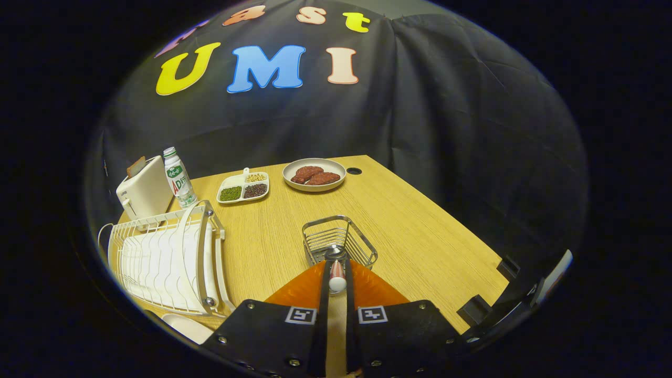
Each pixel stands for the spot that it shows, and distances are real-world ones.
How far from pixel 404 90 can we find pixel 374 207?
83.4 cm

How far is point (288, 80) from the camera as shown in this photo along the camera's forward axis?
58.9 cm

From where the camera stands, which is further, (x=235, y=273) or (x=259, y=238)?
(x=259, y=238)

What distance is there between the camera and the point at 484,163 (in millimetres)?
578

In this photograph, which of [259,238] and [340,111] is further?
[340,111]

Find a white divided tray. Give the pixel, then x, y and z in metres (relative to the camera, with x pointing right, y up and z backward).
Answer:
[244, 187], at (-0.297, 0.029, -0.476)

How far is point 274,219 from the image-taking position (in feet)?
1.255

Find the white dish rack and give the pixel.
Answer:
(163, 262)

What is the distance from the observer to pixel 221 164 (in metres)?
0.653

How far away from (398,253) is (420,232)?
9.1cm

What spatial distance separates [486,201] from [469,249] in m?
0.543

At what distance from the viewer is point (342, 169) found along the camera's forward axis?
0.587 metres

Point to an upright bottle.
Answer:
[179,178]

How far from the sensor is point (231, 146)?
638 millimetres

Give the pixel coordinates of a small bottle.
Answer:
[337, 270]

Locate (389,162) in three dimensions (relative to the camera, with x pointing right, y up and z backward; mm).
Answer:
(305, 238, -1025)

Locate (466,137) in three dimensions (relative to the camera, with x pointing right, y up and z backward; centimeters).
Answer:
(61.1, 32.4, -61.8)

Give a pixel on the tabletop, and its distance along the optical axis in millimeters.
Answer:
(420, 236), 334 millimeters

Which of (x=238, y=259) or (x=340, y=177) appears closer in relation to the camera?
(x=238, y=259)

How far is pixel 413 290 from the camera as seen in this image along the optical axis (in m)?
0.217

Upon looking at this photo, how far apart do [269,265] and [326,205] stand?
0.766ft

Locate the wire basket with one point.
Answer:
[340,240]

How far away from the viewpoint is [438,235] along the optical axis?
0.329 meters
